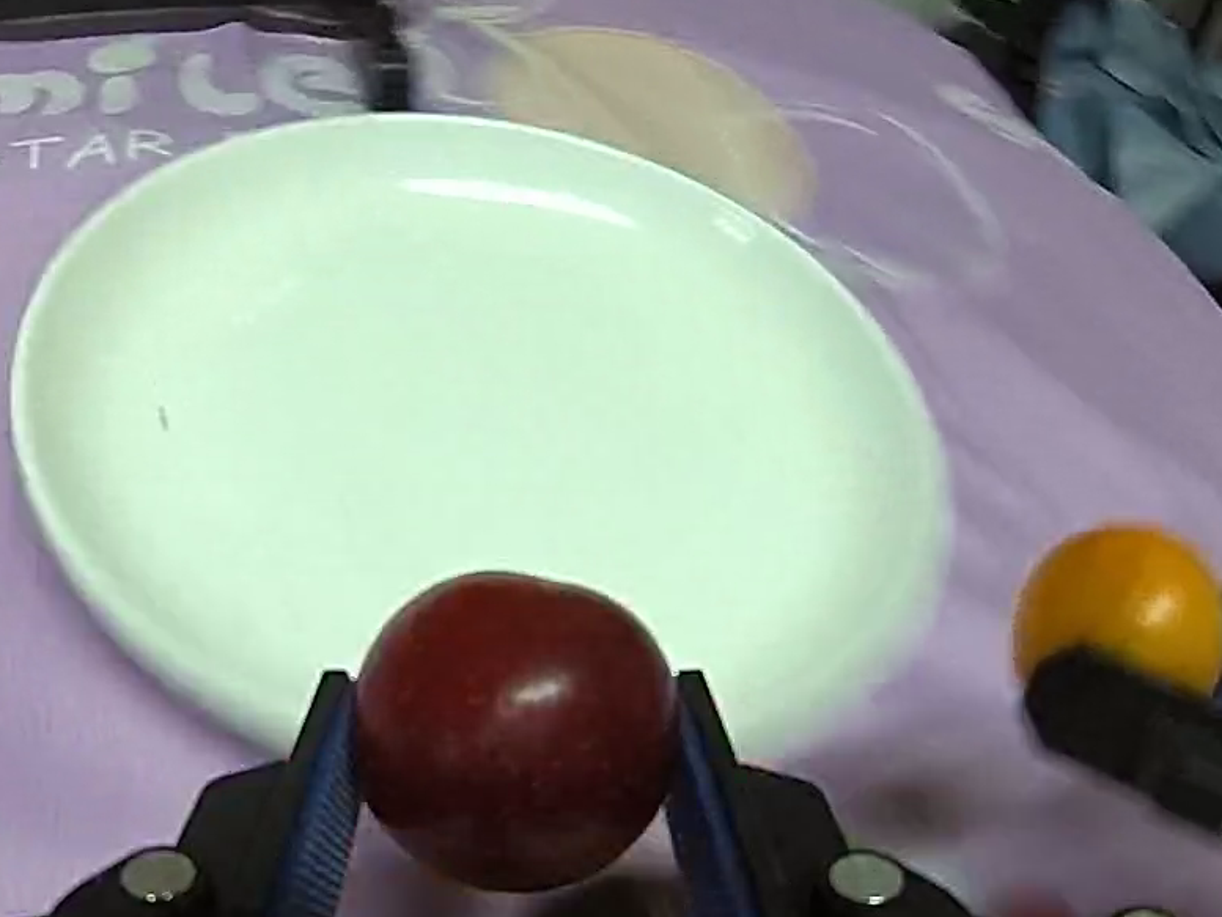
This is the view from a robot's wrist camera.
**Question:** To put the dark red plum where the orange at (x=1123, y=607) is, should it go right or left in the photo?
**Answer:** right

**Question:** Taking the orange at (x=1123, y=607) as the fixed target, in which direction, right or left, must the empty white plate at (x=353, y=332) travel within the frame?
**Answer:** right

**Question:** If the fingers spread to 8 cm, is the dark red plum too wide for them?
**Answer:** no

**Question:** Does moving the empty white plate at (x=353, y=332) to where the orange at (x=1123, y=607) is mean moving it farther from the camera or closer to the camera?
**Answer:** closer

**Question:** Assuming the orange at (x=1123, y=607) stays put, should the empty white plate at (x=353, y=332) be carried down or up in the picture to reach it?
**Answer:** down

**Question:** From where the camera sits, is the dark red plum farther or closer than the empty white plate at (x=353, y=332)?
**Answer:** closer

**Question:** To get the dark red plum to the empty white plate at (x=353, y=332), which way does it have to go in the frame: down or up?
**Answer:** up

